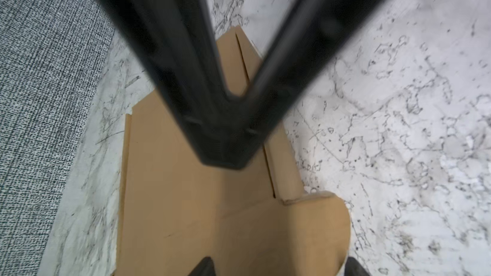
the cardboard at (201, 195) left or right of hand:
left
gripper approach distance the cardboard at (201, 195) (centimetres):
4.3
